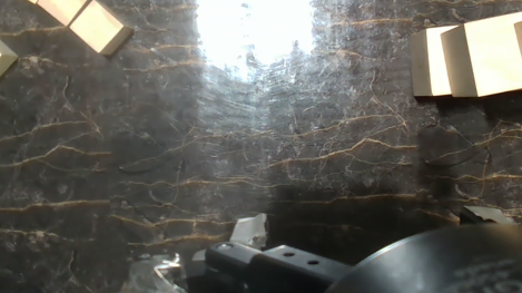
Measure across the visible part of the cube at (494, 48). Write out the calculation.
Real size ≈ 4.8 cm
Opposite edges: (489, 18), (502, 92)
Size in the image = √((502 − 489)² + (92 − 18)²) = 75 px
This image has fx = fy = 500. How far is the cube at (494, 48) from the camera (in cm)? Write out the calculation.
Depth = focal length × real size / size in the image = 500 × 4.8 / 75 = 32.0 cm
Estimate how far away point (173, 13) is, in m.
0.423
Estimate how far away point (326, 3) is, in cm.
42.2
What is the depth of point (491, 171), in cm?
42.4
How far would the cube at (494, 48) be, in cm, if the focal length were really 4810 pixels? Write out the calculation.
Depth = focal length × real size / size in the image = 4810 × 4.8 / 75 = 307.8 cm
